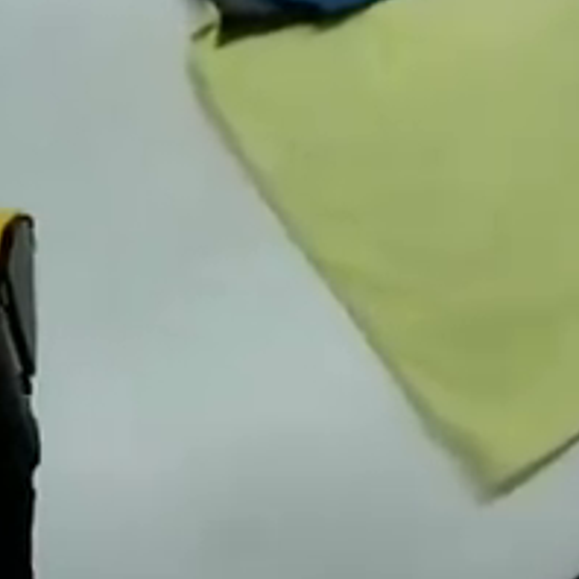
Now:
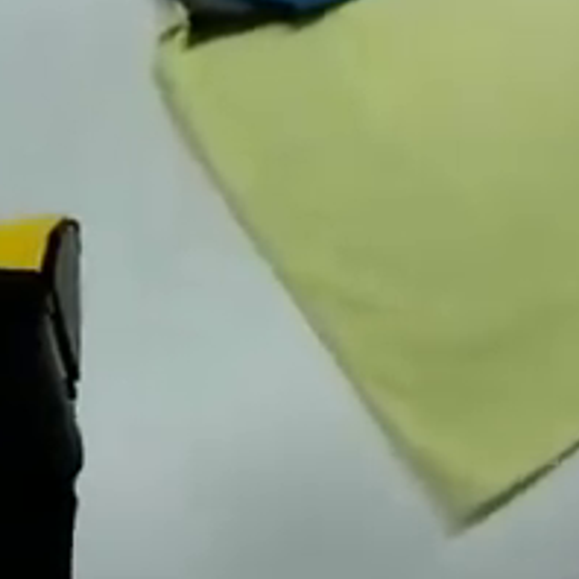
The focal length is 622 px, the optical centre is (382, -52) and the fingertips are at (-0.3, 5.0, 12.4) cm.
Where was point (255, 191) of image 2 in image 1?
[288, 184]
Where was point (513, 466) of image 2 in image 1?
[540, 440]
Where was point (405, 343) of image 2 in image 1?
[434, 327]
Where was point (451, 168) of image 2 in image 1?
[475, 165]
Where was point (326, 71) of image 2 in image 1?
[352, 71]
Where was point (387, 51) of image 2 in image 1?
[411, 53]
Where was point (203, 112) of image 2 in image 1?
[235, 108]
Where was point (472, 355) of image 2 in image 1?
[499, 337]
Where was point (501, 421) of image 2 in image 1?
[529, 398]
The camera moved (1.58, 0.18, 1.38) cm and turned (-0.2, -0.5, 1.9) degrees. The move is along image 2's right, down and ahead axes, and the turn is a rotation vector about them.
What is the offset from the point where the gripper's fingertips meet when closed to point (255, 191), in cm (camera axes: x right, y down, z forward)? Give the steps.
Match in image 1: (288, 184)
Lens distortion: too large to triangulate
Depth by eye ≈ 22.0 cm
Right of the camera ≈ -4.8 cm
Down from the camera ≈ 9.2 cm
Offset = (right, down, depth) − fingertips = (-4.8, 9.2, 22.0) − (-0.3, 5.0, 12.4) = (-4.5, 4.2, 9.6) cm
If I closed now, would that point be between the fingertips? no
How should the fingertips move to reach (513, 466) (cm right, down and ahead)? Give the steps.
Match in image 1: (540, 440)
Lens distortion: too large to triangulate
Depth by eye ≈ 13.1 cm
Right of the camera ≈ 3.8 cm
Down from the camera ≈ 15.1 cm
Offset = (right, down, depth) − fingertips = (3.8, 15.1, 13.1) − (-0.3, 5.0, 12.4) = (4.1, 10.1, 0.7) cm
If I closed now, would that point be between the fingertips? no
